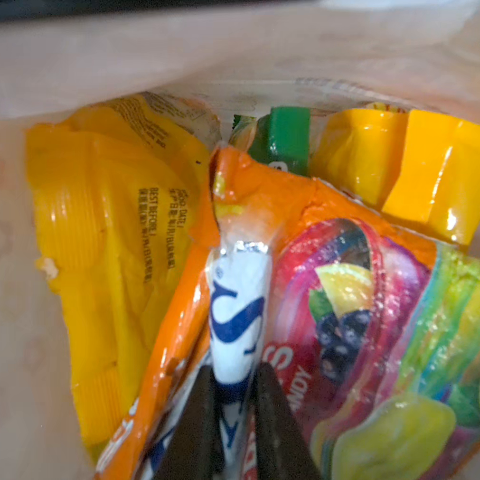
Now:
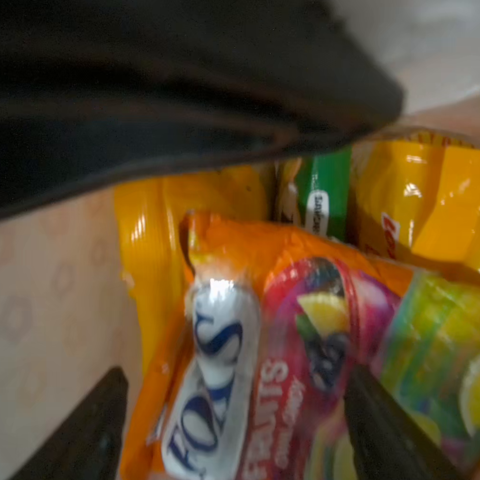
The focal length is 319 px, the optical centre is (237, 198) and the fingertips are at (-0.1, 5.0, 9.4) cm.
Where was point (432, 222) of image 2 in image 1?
[397, 192]
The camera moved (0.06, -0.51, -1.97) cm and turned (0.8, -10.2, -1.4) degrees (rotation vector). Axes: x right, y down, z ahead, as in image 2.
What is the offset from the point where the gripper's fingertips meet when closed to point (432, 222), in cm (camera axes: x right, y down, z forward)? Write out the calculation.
In image 1: (397, 192)
Lens distortion: small
Without the rotation = (397, 192) rotated by (-0.8, 10.2, 1.4) degrees = (476, 201)
Shift in x = 476 - 432 = 44 px
Pixels from centre = 476 - 237 = 239 px
Depth = (focal length * move right - pixels from centre * move ahead) / shift = (319 * 0.06 - 239 * (-1.97)) / 44 = (19.14 - (-470.83)) / 44 = 489.97 / 44 = 11.1 cm
Right of the camera = (x - centre x) * depth / focal length = (432 - 237) * 11.1 / 319 = 6.8 cm
Down from the camera = (y - centre y) * depth / focal length = (222 - 198) * 11.1 / 319 = 0.8 cm
From the fingertips = (right, down, depth) - fingertips = (6.8, 0.8, 11.1) - (-0.1, 5.0, 9.4) = (6.9, -4.2, 1.7) cm
Between the fingers? no
